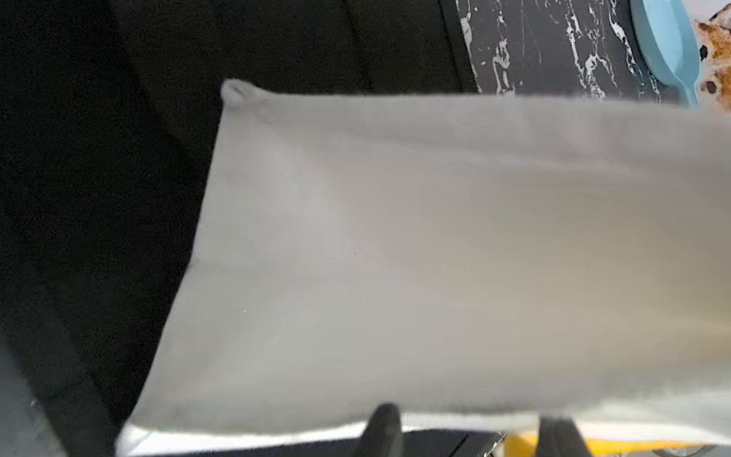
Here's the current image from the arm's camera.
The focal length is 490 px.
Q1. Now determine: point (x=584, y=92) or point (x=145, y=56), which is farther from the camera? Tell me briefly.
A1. When point (x=584, y=92) and point (x=145, y=56) are compared by camera distance, the farther is point (x=584, y=92).

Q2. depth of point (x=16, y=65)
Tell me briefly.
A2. Point (x=16, y=65) has a depth from the camera of 0.194 m.

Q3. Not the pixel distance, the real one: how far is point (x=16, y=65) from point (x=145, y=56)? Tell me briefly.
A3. Point (x=16, y=65) and point (x=145, y=56) sit about 0.038 m from each other.

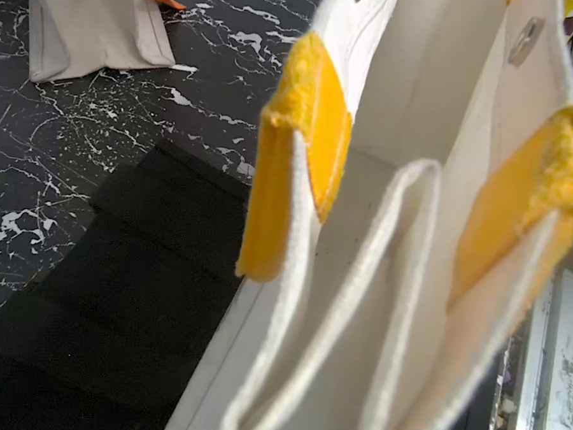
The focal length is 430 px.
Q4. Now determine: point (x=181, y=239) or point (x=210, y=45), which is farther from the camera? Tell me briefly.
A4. When point (x=181, y=239) and point (x=210, y=45) are compared by camera distance, the farther is point (x=210, y=45).

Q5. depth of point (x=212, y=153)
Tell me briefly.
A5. Point (x=212, y=153) has a depth from the camera of 0.400 m.

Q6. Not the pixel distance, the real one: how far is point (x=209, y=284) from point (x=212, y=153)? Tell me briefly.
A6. Point (x=209, y=284) and point (x=212, y=153) sit about 0.133 m from each other.

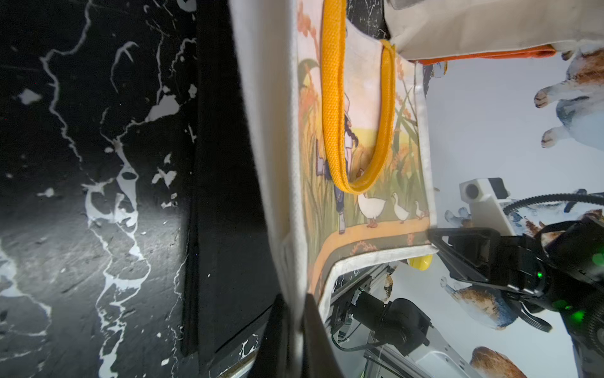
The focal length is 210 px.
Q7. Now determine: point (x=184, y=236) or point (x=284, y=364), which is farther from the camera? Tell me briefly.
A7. When point (x=184, y=236) and point (x=284, y=364) are compared by camera distance, the farther is point (x=184, y=236).

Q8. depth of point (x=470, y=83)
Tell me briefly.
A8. Point (x=470, y=83) has a depth from the camera of 0.651 m.

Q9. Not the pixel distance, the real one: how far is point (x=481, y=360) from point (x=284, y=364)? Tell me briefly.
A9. Point (x=481, y=360) and point (x=284, y=364) sit about 0.849 m from each other.

